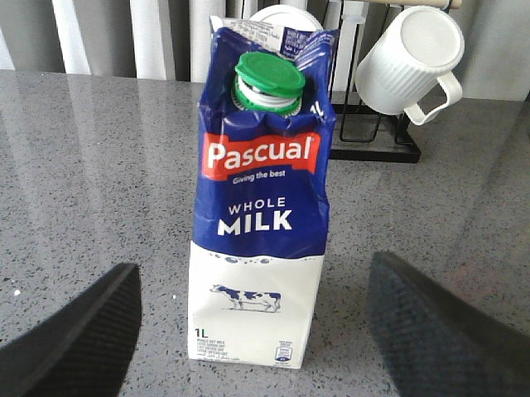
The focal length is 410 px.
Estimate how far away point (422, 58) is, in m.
0.393
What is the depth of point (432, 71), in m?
0.391
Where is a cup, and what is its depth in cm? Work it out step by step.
Position in the image: (415, 55)
Edge pixels: (379, 38), (458, 99)
Size in pixels = √((458 − 379)² + (99 − 38)²) = 100 px
Real size ≈ 10.0 cm
Depth = focal length × real size / size in pixels = 410 × 10.0 / 100 = 41.0 cm
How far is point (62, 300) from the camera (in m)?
0.296
